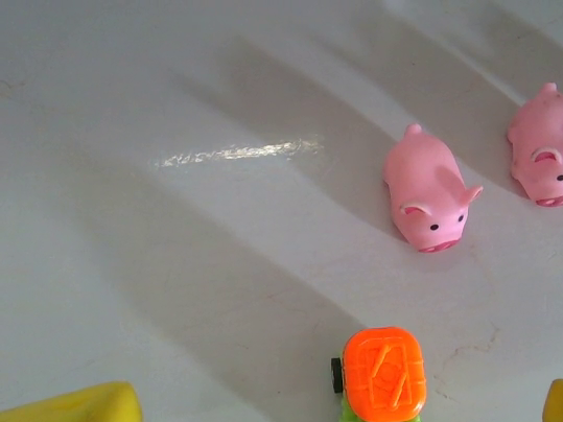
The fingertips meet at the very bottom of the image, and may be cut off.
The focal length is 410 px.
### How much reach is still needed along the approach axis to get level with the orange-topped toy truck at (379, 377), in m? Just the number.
0.027

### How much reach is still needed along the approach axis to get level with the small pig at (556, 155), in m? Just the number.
0.089

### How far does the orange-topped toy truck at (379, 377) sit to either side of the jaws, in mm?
12 to the right

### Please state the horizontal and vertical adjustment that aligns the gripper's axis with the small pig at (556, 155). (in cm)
8.3 to the right, 3.7 up

